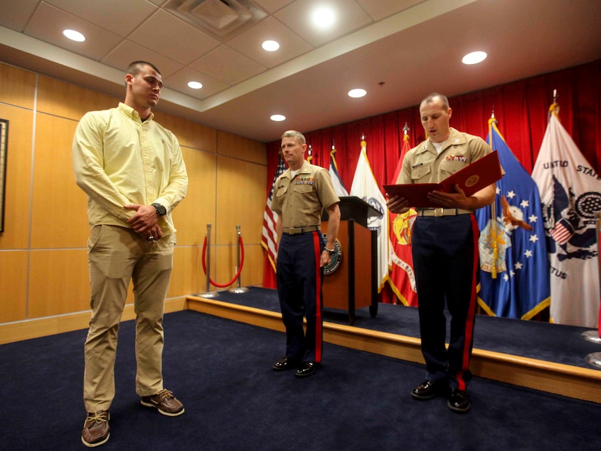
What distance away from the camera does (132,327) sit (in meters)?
3.42

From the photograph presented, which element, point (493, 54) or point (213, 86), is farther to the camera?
point (213, 86)

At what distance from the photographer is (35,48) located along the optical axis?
2982 millimetres

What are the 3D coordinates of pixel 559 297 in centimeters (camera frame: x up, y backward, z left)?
(-64, -293, -234)

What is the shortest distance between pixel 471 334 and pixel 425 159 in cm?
98

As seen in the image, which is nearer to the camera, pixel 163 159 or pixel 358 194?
pixel 163 159

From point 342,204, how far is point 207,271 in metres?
2.39

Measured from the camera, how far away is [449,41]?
9.02 feet

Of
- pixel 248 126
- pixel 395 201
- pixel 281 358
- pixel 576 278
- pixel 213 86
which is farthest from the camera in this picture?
pixel 248 126

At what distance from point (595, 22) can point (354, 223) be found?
243cm

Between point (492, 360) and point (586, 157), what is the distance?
2327 millimetres

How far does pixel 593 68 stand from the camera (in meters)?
3.06

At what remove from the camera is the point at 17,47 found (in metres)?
2.88

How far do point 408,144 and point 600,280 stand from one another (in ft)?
7.64

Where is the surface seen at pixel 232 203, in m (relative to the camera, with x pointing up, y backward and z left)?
(0.36, -5.26, 1.09)

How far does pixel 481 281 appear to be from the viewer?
3.44 meters

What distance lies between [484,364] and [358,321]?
1155mm

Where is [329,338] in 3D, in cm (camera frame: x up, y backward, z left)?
(-97, -282, -25)

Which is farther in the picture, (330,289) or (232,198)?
(232,198)

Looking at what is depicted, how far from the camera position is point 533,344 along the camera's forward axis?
2292 mm

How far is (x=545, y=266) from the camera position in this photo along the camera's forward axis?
3.07 meters

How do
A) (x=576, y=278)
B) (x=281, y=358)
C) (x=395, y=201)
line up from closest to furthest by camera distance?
(x=395, y=201), (x=281, y=358), (x=576, y=278)

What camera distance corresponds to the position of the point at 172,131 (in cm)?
443
